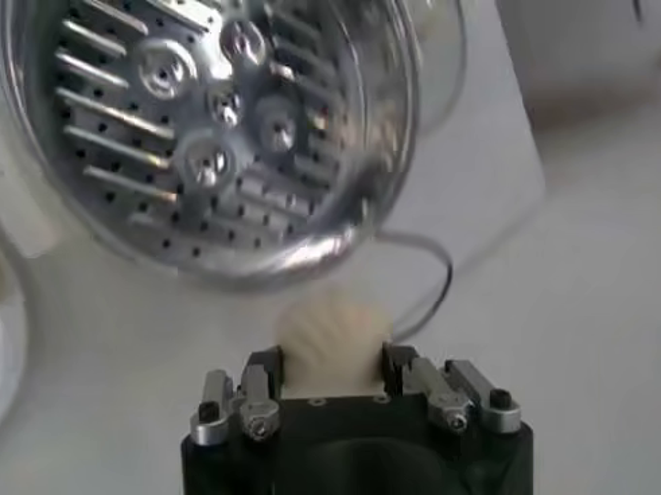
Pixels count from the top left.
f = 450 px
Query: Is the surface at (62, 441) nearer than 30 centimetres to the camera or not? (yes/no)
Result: no
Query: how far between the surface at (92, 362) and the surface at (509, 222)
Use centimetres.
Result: Straight line: 66 centimetres.
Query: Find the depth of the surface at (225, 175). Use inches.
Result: It's roughly 14 inches from the lens.
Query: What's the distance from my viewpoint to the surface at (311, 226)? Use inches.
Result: The depth is 16 inches.
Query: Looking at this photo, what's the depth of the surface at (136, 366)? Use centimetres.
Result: Close to 49 centimetres.
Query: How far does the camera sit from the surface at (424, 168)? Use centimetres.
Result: Approximately 66 centimetres.
